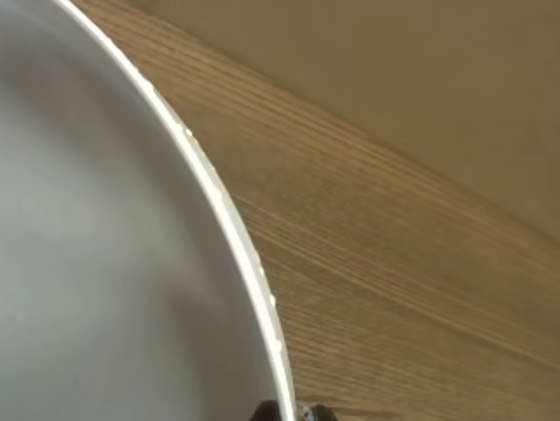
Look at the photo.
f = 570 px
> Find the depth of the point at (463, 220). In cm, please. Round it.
Roughly 55cm.
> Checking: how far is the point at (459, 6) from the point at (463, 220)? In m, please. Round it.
Roughly 0.21m in a straight line.
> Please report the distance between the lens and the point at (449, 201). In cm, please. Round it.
55cm, roughly.
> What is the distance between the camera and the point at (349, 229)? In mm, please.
447mm or so.
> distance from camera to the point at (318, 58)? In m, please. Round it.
The point at (318, 58) sits about 0.46m away.
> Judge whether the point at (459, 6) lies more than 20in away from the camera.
nope
